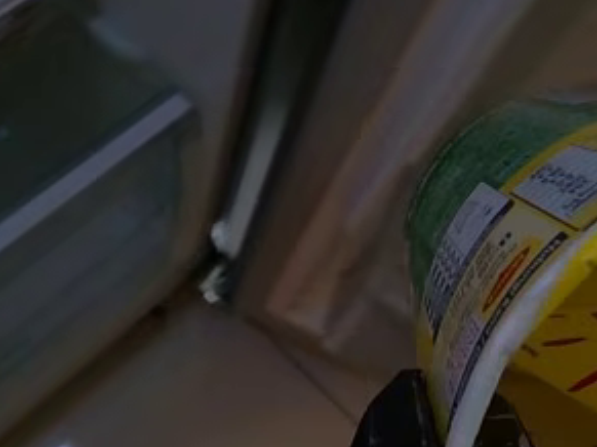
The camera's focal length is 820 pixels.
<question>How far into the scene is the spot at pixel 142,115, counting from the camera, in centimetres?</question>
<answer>Roughly 48 cm.</answer>
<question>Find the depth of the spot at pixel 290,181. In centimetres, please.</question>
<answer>Roughly 49 cm.</answer>
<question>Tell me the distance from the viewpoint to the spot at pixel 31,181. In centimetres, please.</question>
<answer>Roughly 46 cm.</answer>
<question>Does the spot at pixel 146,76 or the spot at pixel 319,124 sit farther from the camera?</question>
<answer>The spot at pixel 146,76.</answer>
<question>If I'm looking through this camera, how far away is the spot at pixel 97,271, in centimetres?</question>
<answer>Roughly 61 cm.</answer>
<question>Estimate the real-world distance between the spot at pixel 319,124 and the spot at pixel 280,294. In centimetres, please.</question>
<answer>Roughly 21 cm.</answer>
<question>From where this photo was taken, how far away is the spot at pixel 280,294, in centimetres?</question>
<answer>Roughly 61 cm.</answer>
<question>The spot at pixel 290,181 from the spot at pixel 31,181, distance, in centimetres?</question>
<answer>Roughly 14 cm.</answer>
